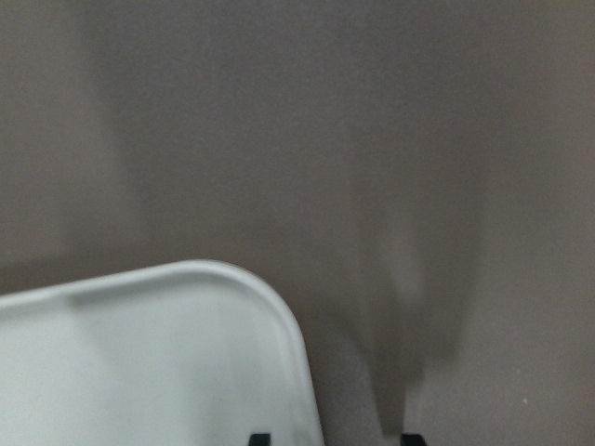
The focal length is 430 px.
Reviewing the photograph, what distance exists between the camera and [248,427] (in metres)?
0.15

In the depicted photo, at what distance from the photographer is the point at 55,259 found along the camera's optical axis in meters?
0.15

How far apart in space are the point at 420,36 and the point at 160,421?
6.20 inches

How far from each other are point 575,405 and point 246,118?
162 millimetres

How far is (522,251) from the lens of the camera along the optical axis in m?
0.15

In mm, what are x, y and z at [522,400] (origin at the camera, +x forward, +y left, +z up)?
(161, -84, -67)

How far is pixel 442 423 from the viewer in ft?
0.53

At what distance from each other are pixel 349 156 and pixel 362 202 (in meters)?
0.02

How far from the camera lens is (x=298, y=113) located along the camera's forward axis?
142 millimetres

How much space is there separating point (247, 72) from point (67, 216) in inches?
3.11

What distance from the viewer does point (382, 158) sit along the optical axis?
14.5cm

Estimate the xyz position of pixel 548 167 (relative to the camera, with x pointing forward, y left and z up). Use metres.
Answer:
(0.146, -0.085, 0.018)

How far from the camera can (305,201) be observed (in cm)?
14.5

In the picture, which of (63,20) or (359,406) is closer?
(63,20)

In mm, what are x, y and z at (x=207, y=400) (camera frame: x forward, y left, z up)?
(151, 32, -63)

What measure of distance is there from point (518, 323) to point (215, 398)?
112 mm

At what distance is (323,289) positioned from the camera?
0.500 feet

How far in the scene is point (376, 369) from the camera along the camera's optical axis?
0.16 metres

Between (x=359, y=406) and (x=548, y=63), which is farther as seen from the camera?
(x=359, y=406)

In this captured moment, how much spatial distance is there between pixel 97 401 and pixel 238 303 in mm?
62
